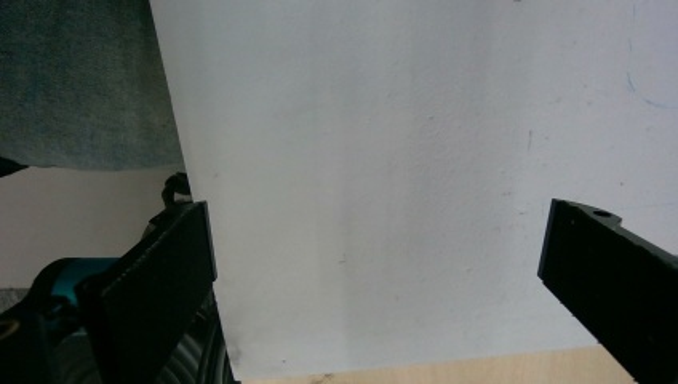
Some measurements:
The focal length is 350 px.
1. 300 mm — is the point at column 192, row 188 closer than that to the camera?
yep
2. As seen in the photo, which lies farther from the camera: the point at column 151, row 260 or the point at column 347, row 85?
point at column 347, row 85
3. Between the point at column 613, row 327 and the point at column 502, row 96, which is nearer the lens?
point at column 613, row 327
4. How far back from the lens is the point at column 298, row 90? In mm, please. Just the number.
224
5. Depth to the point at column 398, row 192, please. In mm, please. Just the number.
245
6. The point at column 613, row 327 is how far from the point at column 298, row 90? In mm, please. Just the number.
196
